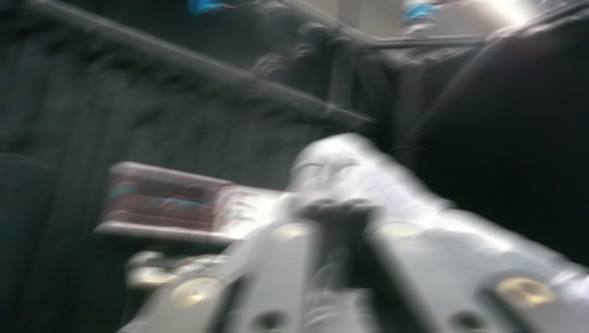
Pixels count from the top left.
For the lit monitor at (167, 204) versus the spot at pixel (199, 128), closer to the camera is the lit monitor at (167, 204).
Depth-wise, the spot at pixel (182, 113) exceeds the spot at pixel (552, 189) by 97 cm.
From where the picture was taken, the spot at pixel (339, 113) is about 269 cm away.
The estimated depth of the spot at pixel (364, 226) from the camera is 8 cm.
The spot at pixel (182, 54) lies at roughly 205 cm from the camera.
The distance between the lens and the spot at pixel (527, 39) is 125 cm.
